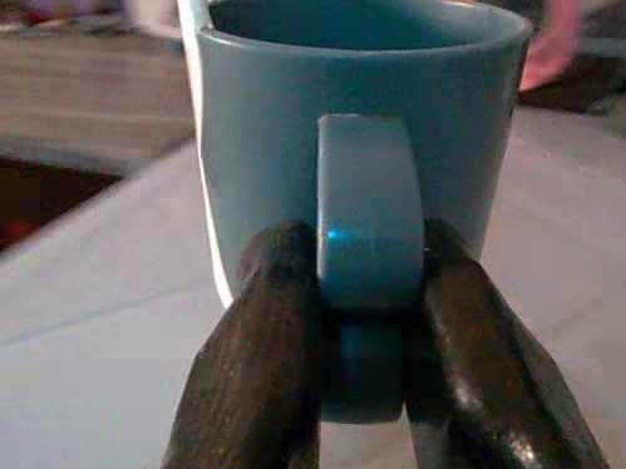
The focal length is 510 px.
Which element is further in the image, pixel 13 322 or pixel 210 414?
pixel 13 322

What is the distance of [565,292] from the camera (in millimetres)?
222

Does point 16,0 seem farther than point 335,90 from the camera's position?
Yes

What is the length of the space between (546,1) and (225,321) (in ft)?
1.860

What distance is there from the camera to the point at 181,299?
0.695ft

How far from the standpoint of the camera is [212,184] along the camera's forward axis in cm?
12.5

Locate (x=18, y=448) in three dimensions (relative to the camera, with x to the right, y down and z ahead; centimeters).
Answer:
(-8.3, 6.0, 14.8)

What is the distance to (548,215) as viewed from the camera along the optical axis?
0.290m

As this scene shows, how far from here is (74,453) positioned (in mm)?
147

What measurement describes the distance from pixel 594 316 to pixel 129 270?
199 mm

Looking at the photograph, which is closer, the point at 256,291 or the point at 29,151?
the point at 256,291

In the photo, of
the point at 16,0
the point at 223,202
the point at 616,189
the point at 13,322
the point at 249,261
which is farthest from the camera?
the point at 16,0

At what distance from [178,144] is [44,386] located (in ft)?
0.774

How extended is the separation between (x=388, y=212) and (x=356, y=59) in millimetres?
33

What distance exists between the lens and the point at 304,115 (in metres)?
0.096

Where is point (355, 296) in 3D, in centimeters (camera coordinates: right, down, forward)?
(0.6, 0.8, 7.0)

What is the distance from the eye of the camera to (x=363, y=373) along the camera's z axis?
2.98 inches

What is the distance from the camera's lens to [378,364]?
0.247ft

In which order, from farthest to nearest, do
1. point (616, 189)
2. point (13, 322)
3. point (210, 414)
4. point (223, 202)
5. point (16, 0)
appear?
point (16, 0)
point (616, 189)
point (13, 322)
point (223, 202)
point (210, 414)

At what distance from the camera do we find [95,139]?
0.383 metres

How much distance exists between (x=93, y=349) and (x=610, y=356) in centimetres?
18.8

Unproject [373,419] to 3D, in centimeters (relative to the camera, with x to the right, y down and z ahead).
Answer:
(1.0, 2.9, 8.1)

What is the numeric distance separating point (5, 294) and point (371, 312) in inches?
7.65
